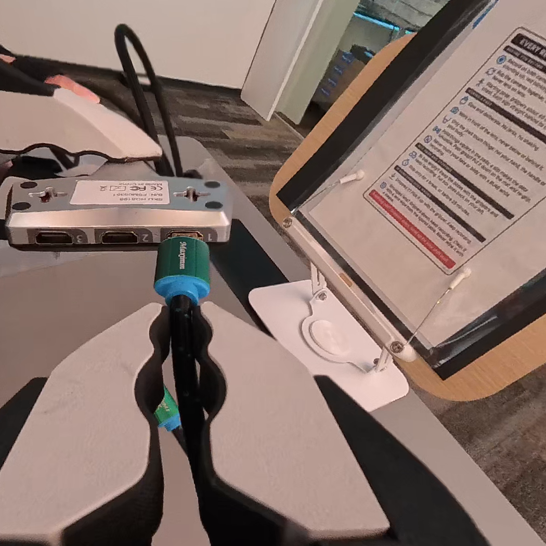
direct distance the sign holder at x=495, y=182–the silver HDMI switch at x=117, y=209: 37.8 cm
depth to point x=244, y=226: 75.8 cm
the silver HDMI switch at x=117, y=209 depth value: 16.2 cm
sensor-to-green HDMI plug at x=180, y=269 distance: 14.2 cm
depth at the sign holder at x=495, y=182: 44.0 cm
